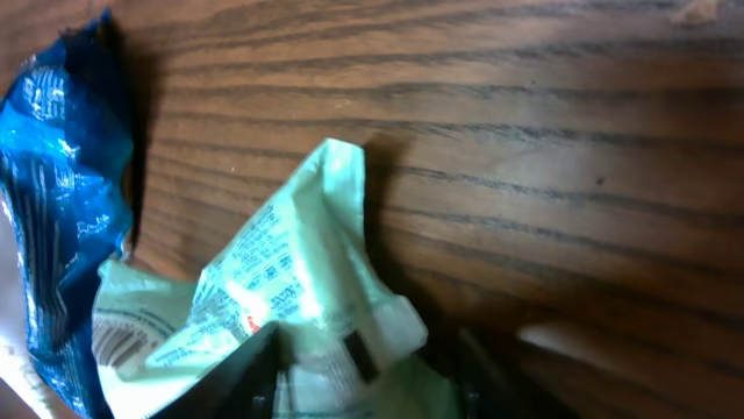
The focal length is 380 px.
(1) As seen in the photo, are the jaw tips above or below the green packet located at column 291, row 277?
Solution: below
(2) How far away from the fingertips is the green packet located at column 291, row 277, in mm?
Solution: 26
